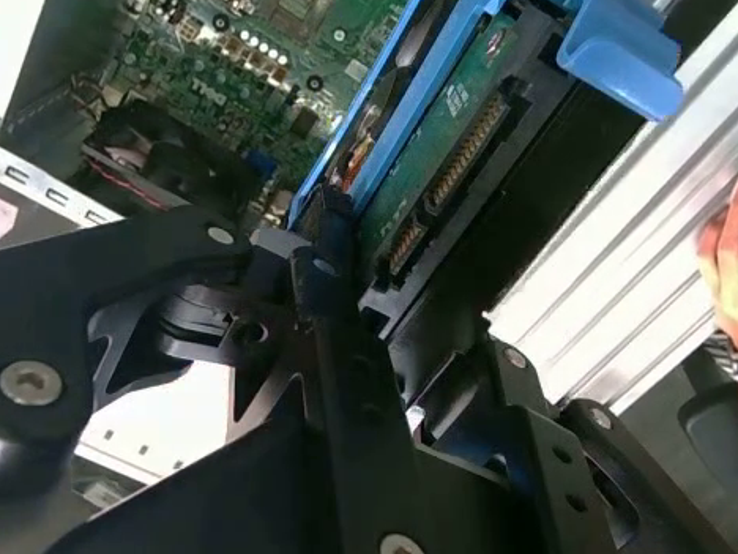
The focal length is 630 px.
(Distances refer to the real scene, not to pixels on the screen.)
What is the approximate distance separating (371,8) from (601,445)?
14.64 inches

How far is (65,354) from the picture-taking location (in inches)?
2.82

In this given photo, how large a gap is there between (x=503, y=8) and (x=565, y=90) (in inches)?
1.00

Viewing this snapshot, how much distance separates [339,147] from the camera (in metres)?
0.198

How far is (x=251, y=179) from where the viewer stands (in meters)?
0.406

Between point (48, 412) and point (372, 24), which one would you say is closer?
point (48, 412)

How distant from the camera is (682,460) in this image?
189.6 centimetres

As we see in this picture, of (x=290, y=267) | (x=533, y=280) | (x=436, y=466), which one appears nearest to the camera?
(x=436, y=466)

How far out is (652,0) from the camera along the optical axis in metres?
0.291

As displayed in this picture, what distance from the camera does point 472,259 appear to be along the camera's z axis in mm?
127

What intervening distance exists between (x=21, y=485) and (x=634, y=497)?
0.298 feet

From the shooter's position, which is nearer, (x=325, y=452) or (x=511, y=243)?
(x=325, y=452)

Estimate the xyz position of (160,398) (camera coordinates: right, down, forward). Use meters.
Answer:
(-0.211, 0.122, 0.620)

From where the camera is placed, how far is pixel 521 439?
0.096 m

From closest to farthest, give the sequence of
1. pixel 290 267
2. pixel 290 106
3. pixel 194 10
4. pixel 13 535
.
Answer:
pixel 13 535, pixel 290 267, pixel 194 10, pixel 290 106

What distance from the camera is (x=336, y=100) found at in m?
0.449

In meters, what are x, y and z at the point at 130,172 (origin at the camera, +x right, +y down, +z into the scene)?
(-0.126, -0.055, 0.326)

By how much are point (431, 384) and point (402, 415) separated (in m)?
0.048

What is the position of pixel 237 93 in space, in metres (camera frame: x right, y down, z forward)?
(-0.094, -0.131, 0.446)

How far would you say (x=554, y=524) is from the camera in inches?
3.08

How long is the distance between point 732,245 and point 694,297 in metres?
0.087

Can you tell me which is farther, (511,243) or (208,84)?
(208,84)

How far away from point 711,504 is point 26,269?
7.667 feet
